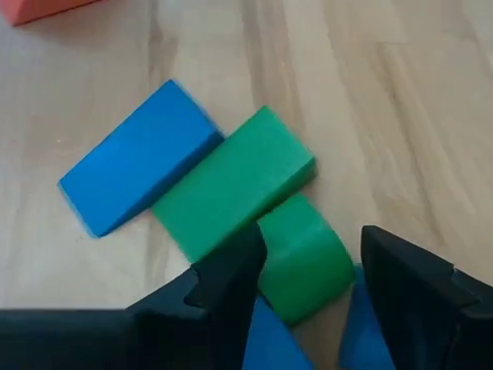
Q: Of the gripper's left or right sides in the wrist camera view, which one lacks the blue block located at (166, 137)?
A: Right.
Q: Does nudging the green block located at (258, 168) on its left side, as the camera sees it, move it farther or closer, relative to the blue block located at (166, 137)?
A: Farther.
